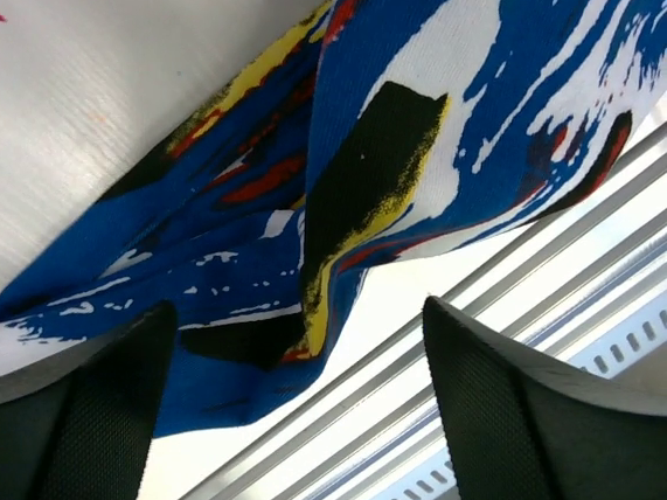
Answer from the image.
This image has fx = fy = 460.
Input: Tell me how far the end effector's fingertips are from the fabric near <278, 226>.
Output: The gap is 4.4 cm.
